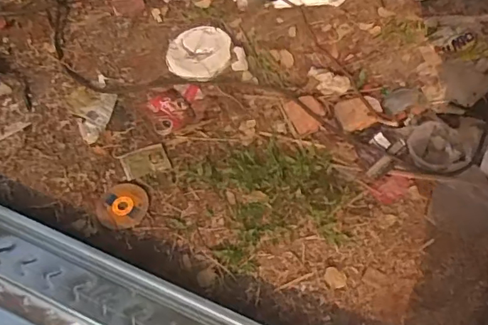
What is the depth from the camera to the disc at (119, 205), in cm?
78.4
